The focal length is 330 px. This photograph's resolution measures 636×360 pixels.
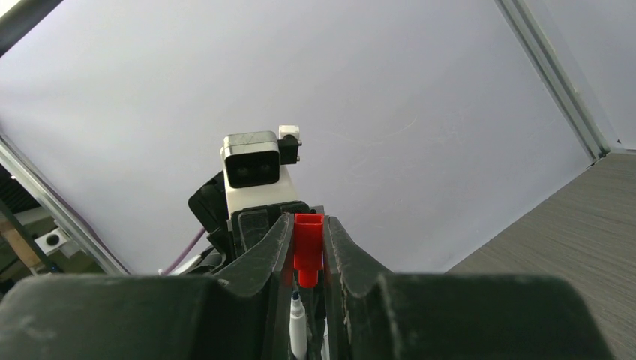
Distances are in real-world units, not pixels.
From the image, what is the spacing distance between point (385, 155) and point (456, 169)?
0.544ft

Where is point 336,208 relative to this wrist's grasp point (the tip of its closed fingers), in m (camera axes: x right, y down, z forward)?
(0.053, 0.036, 0.583)

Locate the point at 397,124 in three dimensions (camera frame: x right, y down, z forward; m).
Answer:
(0.180, -0.128, 0.704)

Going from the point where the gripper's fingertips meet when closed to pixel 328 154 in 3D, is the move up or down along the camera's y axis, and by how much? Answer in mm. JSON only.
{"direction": "up", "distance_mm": 83}

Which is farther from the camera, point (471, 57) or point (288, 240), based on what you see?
point (471, 57)

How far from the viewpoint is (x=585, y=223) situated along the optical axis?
562 mm

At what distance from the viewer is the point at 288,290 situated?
99 mm

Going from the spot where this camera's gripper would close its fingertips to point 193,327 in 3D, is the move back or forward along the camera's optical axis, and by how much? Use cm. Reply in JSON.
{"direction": "back", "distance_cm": 11.6}

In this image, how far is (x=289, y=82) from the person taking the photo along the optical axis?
0.682 m

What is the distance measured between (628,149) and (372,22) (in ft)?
1.912

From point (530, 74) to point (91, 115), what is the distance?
3.099 feet

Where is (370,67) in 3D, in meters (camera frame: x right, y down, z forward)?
(0.120, -0.246, 0.681)

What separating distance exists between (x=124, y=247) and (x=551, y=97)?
3.314ft

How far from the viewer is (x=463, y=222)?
2.447 ft

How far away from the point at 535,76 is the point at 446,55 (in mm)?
203

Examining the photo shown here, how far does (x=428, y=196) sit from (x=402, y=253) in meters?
0.144

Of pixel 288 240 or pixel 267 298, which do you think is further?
pixel 288 240

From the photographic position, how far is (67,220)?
0.708m

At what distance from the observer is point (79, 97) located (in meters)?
0.676

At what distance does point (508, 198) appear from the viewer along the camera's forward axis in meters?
0.739

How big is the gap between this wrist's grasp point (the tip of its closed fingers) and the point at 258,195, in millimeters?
122

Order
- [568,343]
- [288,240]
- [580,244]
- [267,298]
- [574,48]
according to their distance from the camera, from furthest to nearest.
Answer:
[574,48]
[580,244]
[288,240]
[267,298]
[568,343]

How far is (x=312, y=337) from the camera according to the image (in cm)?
20.1

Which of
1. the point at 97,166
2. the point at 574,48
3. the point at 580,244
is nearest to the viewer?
the point at 580,244

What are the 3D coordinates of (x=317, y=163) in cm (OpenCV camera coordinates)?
(0.8, -4.4, 71.3)

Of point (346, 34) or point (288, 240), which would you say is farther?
point (346, 34)

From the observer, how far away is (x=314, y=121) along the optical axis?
0.697 meters
